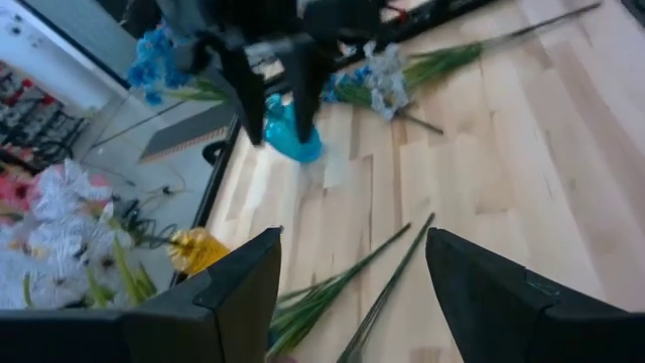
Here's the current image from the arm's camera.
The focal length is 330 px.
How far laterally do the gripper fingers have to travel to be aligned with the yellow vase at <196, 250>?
The arm's lateral step to align the jaws with the yellow vase at <196, 250> is 8.2 inches to the left.

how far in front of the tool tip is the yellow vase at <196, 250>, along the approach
Measured along the approach axis, the fingertips are short of the yellow vase at <196, 250> by 13.2 inches.

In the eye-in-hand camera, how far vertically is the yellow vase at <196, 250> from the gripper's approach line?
Relative to where the jaws point in the wrist view, the yellow vase at <196, 250> is 8.2 inches down.

